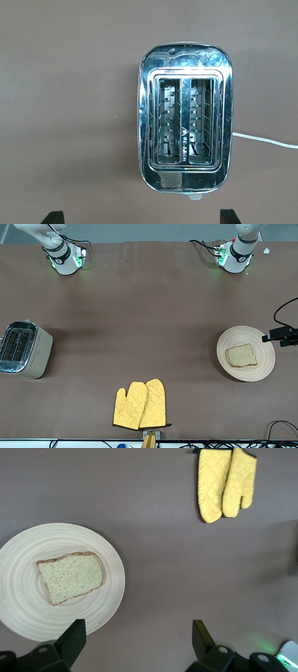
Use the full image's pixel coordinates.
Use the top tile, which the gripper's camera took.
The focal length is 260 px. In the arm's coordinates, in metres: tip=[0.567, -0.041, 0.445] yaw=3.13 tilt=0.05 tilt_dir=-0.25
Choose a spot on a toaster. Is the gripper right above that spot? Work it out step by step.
Toaster: at (187, 118)
Spot straight below the gripper: (160, 136)
Error right in the picture ≈ 0.045 m
Error up in the picture ≈ 0.033 m
Picture right, in the arm's axes = (cos(yaw), sin(yaw)) = (cos(3.13), sin(3.13)) = (-1.000, 0.012)
Picture up, in the arm's axes = (-sin(yaw), cos(yaw)) = (-0.012, -1.000)
Move = error right × picture right + error up × picture up = 0.045 × (-1.000, 0.012) + 0.033 × (-0.012, -1.000) = (-0.045, -0.032) m
New position = tip + move = (0.567, -0.041) + (-0.045, -0.032) = (0.522, -0.073) m
Length of the move = √((-0.045)² + (-0.032)²) = 0.055 m
Lined up (within 0.02 m)? 0.055 ≥ 0.02, so no
